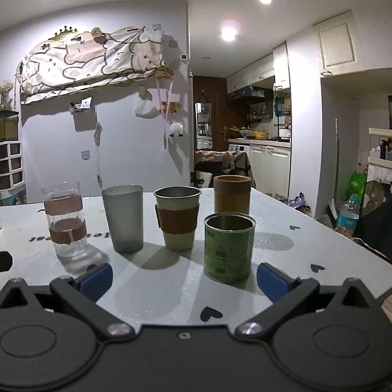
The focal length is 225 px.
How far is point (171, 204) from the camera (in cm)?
36.6
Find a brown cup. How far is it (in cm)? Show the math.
Location: (231, 195)
Endpoints: (213, 193), (249, 195)
Span in the image = √((249 - 213)² + (195 - 193)²) = 36 px
Physical span ≈ 6.7 cm
Depth = focal length × physical span / span in the image = 225 × 6.7 / 36 = 41.9 cm
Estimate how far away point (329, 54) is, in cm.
110.3
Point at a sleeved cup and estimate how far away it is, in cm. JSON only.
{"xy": [178, 217], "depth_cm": 37.3}
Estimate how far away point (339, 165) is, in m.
1.540
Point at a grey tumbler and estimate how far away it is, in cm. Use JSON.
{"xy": [124, 217], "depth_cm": 37.1}
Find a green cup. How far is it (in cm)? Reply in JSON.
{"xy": [227, 247], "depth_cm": 28.8}
